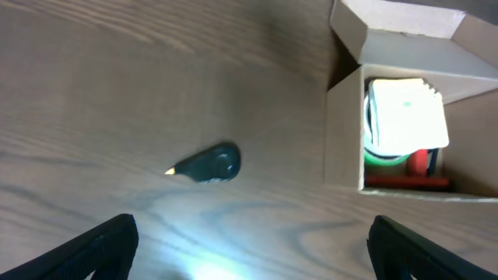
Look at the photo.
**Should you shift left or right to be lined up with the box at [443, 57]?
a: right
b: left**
a

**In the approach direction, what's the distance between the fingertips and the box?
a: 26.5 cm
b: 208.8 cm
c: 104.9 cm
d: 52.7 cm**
a

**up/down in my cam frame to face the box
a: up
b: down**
a

